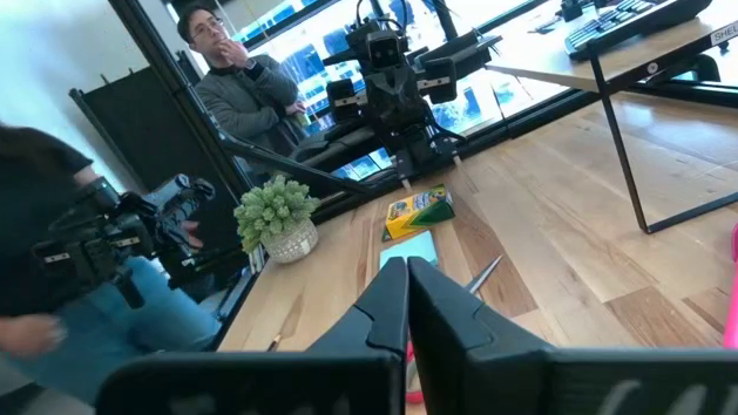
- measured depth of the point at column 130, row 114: 2573 mm.
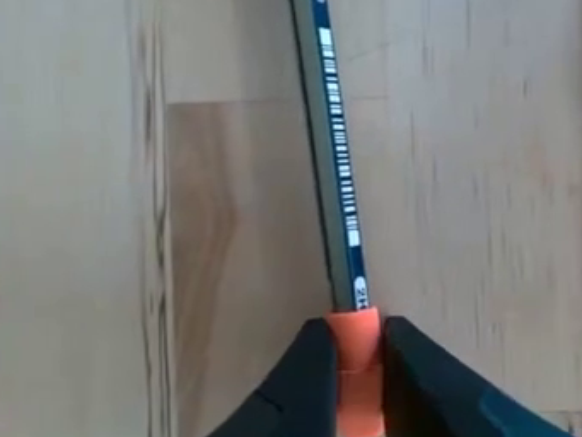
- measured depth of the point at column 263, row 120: 105 mm.
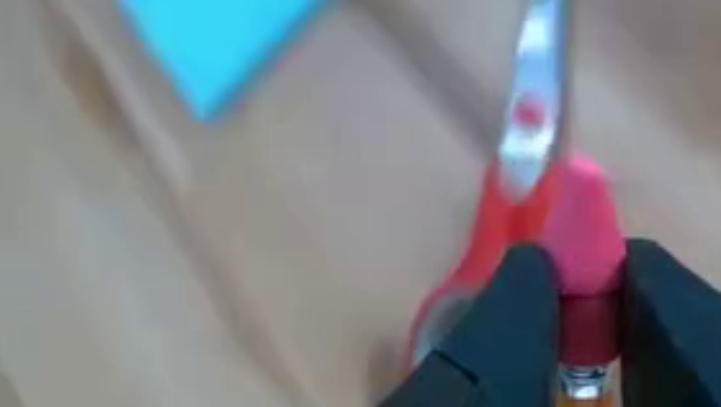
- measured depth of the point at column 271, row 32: 294 mm.
